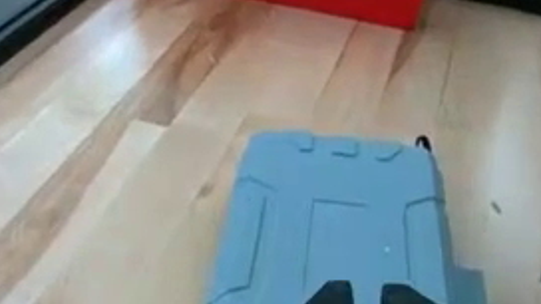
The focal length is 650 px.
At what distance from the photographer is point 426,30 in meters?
0.62

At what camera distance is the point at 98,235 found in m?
0.39

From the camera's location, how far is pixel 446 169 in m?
0.46

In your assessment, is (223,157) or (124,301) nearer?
(124,301)

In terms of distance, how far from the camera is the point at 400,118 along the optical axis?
502mm

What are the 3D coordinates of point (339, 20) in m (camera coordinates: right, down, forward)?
(0.067, -0.126, 0.628)

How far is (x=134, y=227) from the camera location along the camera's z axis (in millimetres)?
392

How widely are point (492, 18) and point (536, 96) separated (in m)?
0.14

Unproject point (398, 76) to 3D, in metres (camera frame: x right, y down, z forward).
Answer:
(0.111, -0.065, 0.555)

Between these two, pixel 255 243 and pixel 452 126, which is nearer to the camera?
pixel 255 243

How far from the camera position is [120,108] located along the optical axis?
489 millimetres

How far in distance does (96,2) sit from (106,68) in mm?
117

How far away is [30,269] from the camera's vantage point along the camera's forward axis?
362 millimetres

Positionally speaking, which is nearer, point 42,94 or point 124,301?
point 124,301

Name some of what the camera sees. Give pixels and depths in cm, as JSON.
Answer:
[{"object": "case", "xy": [325, 265], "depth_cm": 30.6}]

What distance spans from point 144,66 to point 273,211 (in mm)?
248

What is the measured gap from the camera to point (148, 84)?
51.6 centimetres

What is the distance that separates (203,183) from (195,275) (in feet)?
0.26
